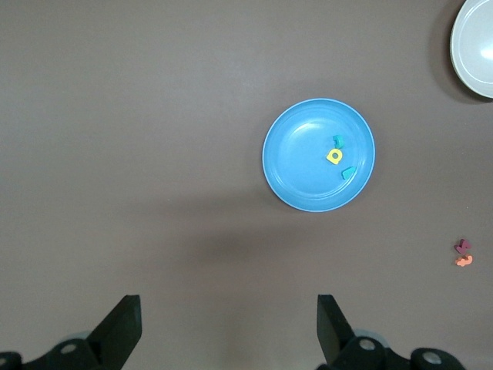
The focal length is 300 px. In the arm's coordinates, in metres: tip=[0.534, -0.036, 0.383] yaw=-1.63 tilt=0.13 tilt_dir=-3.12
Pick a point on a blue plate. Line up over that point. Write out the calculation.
Blue plate: at (302, 177)
Where the gripper would land: (240, 176)
Gap right in the image: about 0.111 m
Gap up in the image: about -0.004 m
Image right, in the arm's axes = (cos(yaw), sin(yaw)) = (cos(-1.63), sin(-1.63)) = (-0.059, -0.998)
Image up, in the arm's axes = (-sin(yaw), cos(yaw)) = (0.998, -0.059)
Move = gap right * image right + gap up * image up = 0.111 * (-0.059, -0.998) + (-0.004) * (0.998, -0.059) = (-0.011, -0.111) m
New position = tip + move = (0.534, -0.036) + (-0.011, -0.111) = (0.523, -0.147) m
Length of the move = sqrt((-0.011)^2 + (-0.111)^2) = 0.112 m
Lined up before the move (within 0.02 m)? 0.112 >= 0.02, so no
